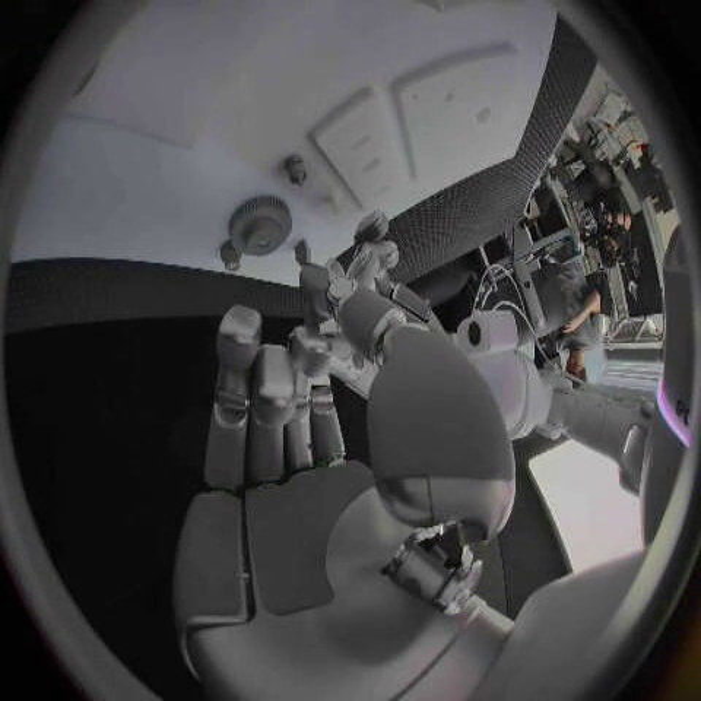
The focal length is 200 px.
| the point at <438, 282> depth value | 1412 millimeters |
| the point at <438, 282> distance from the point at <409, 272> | 1062 millimeters |
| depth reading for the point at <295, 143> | 110 millimeters |
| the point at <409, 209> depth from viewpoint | 245 millimeters |
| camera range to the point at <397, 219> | 264 millimeters |
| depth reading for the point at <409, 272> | 536 millimeters |
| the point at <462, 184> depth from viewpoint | 211 millimeters |
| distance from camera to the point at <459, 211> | 282 millimeters |
